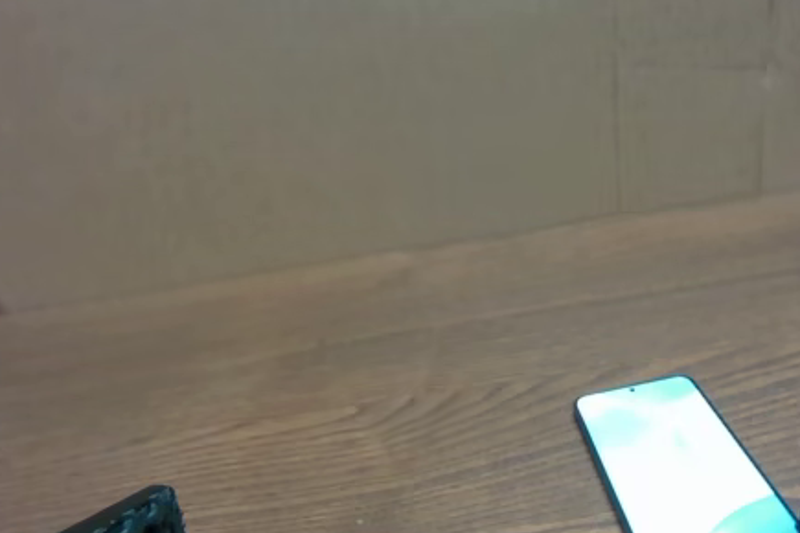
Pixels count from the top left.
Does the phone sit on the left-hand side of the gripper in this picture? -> No.
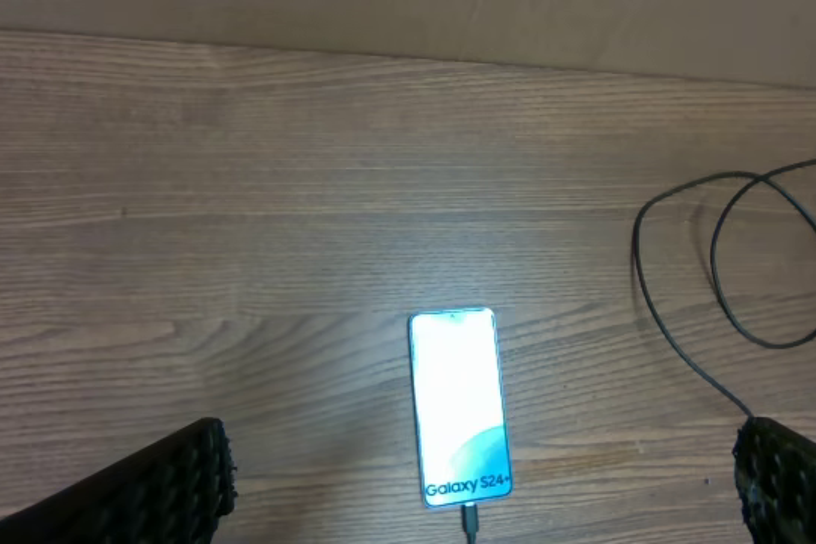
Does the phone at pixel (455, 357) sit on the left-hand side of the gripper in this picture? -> Yes.
